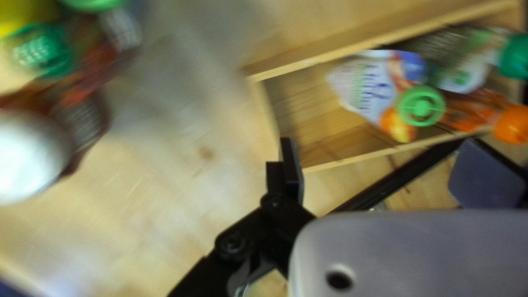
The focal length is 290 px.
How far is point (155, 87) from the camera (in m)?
0.316
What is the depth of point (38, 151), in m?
0.175
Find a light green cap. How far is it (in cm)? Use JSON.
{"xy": [420, 105], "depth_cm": 24.5}
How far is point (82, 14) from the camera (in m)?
0.190
